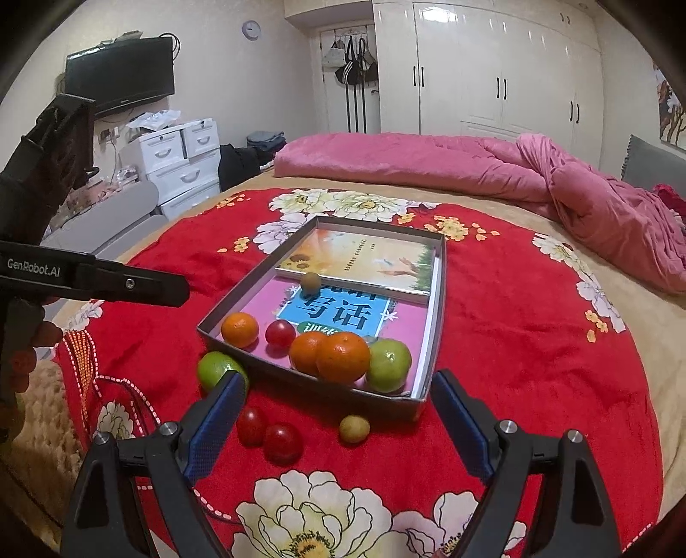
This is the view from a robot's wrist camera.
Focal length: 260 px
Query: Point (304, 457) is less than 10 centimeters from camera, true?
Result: No.
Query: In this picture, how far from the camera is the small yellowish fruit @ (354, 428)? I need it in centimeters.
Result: 18.1 centimeters, roughly.
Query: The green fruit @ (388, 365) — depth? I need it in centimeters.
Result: The camera is 19.3 centimeters from the green fruit @ (388, 365).
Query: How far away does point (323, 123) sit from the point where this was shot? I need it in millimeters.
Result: About 2937 millimeters.
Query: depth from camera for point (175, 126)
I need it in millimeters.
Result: I'd estimate 1005 millimeters.
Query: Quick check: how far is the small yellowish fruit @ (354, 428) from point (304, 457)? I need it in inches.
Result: Estimated: 1.8 inches.
